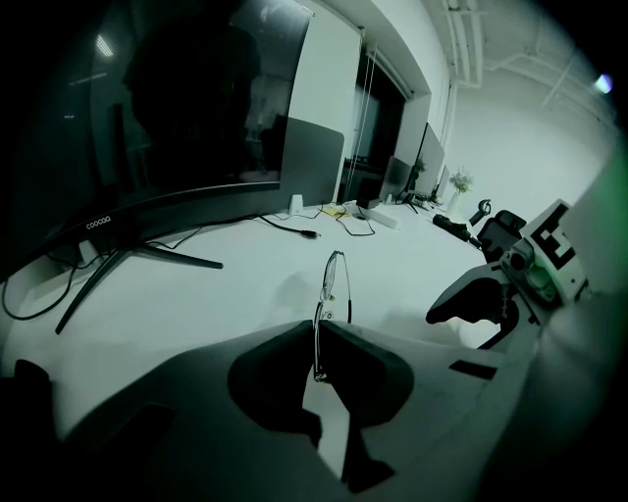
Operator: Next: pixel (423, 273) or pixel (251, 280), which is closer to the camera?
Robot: Pixel (251, 280).
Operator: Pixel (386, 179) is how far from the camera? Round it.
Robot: About 28 inches.
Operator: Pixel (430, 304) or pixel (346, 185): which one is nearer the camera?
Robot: Pixel (430, 304).
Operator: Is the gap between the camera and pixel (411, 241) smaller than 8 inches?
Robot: No.
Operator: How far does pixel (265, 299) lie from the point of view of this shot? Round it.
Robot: About 8 inches.
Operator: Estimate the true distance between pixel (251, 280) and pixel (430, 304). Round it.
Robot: About 12 inches.
